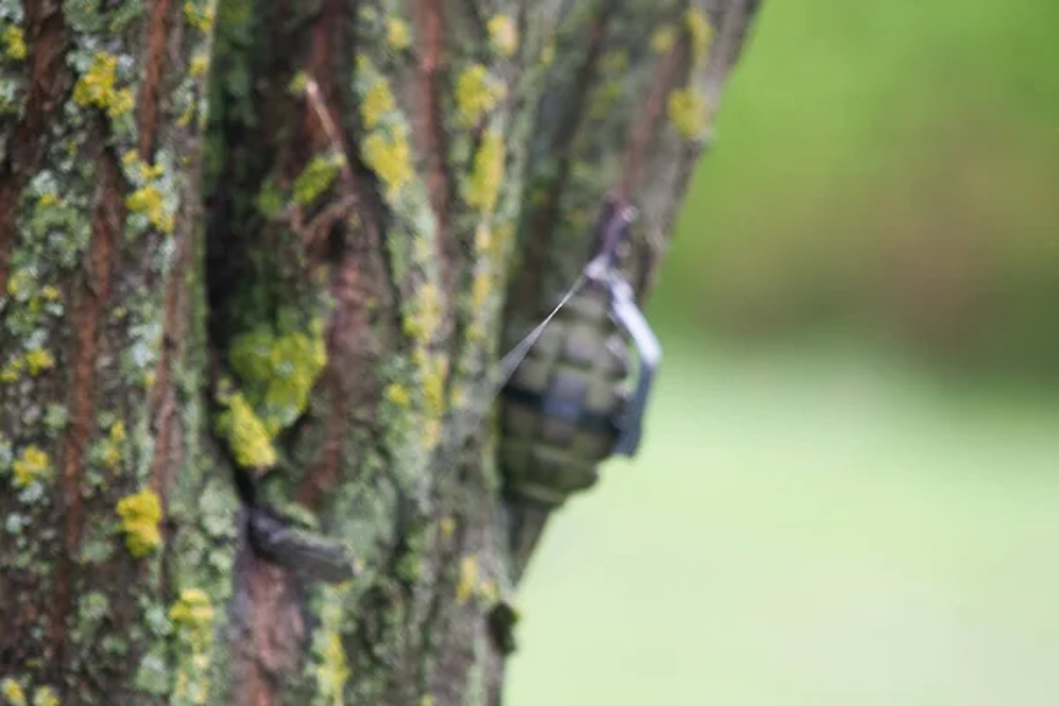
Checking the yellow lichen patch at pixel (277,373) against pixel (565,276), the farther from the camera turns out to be pixel (565,276).
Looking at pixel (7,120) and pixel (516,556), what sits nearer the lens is pixel (7,120).
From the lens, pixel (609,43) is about 1.3 m away.
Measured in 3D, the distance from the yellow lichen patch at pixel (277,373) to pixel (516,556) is 0.2 m.
